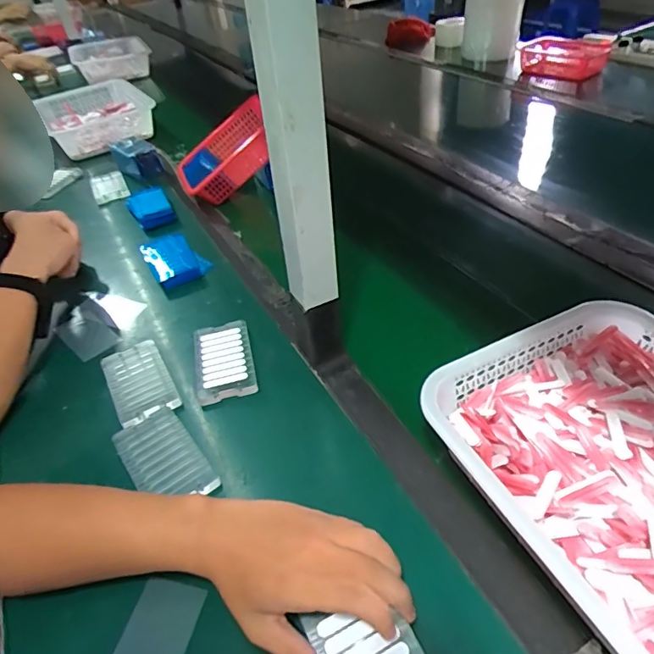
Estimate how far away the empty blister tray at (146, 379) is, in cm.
58.9
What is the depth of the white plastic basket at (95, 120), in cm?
123.1
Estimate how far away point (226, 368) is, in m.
0.593
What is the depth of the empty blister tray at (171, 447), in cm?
49.9
